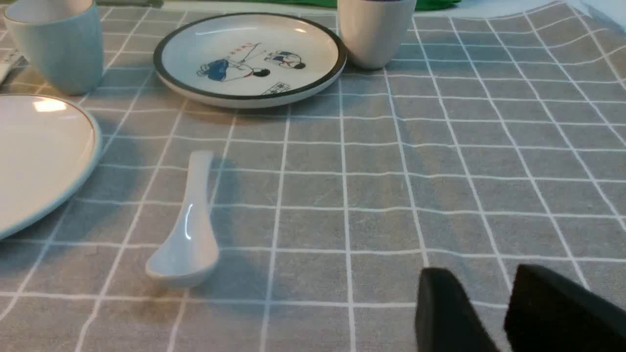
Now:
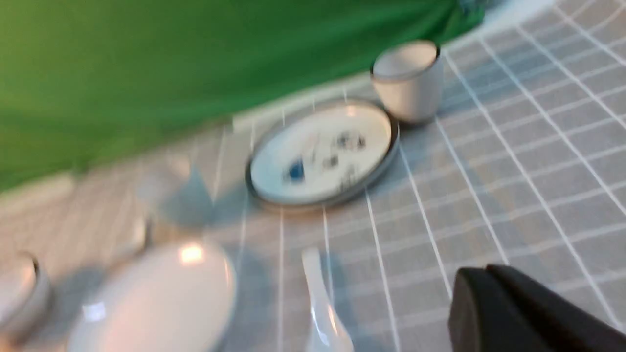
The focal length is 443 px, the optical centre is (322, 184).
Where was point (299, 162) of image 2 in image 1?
[224, 60]
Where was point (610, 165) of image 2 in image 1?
[539, 158]
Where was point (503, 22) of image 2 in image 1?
[474, 12]
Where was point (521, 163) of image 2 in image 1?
[455, 133]
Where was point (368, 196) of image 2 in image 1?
[290, 116]
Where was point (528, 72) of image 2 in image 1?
[485, 60]
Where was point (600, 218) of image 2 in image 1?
[518, 202]
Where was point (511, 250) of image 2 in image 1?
[423, 208]
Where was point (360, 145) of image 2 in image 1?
[298, 67]
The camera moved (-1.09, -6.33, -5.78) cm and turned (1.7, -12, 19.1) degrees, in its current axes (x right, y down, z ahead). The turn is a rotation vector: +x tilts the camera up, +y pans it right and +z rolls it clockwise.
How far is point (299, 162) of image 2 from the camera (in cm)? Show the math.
In image 1: (224, 60)
Lens distortion: small
Without the rotation = (224, 60) rotated by (-1.7, 12, -19.1) degrees = (286, 100)
Shift in y = 100 - 162 = -62 px
Pixels from centre = 100 - 184 = -84 px
Depth = (focal length * move down - pixels from centre * move ahead) / shift = (443 * (-6.33) - (-84) * (-5.78)) / (-62) = (-2804.19 - 485.52) / (-62) = -3289.71 / (-62) = 53.1 cm
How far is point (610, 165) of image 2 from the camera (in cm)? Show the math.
In image 1: (539, 158)
Lens distortion: small
Without the rotation = (539, 158) rotated by (-1.7, 12, -19.1) degrees = (644, 73)
Shift in y = 73 - 165 = -92 px
Pixels from centre = 73 - 184 = -111 px
Depth = (focal length * move down - pixels from centre * move ahead) / shift = (443 * (-6.33) - (-111) * (-5.78)) / (-92) = (-2804.19 - 641.58) / (-92) = -3445.77 / (-92) = 37.5 cm
